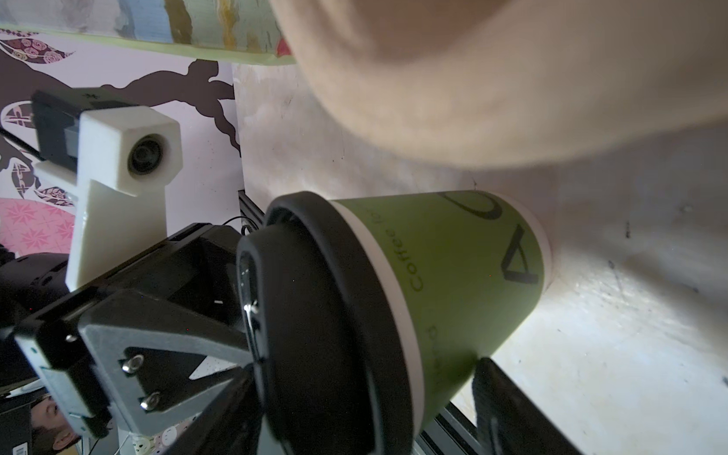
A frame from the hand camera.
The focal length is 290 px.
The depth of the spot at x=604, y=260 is 11.7 cm.
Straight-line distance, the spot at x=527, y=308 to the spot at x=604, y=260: 3.6 cm.
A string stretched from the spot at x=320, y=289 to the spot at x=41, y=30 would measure 20.0 cm.
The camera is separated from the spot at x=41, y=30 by 14.4 cm.
